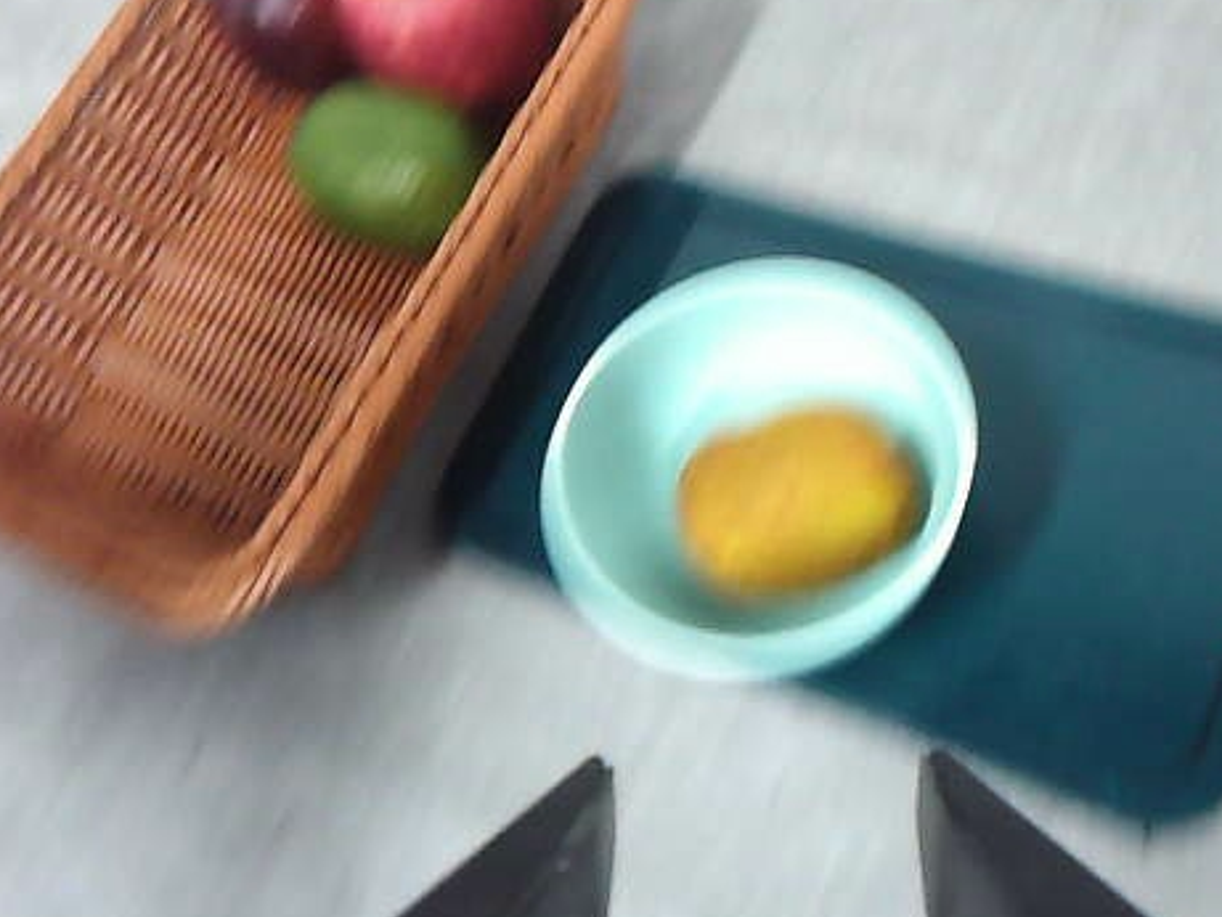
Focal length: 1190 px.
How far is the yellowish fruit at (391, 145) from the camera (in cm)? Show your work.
Physical span ≈ 5.3 cm
Opposite edges: (348, 232), (417, 93)
Apparent span = √((417 - 348)² + (232 - 93)²) = 155 px
Distance = focal length × physical span / apparent span = 1190 × 5.3 / 155 = 40.7 cm
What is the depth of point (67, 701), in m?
0.42
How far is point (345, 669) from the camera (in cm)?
39.8
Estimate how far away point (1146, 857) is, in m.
0.33
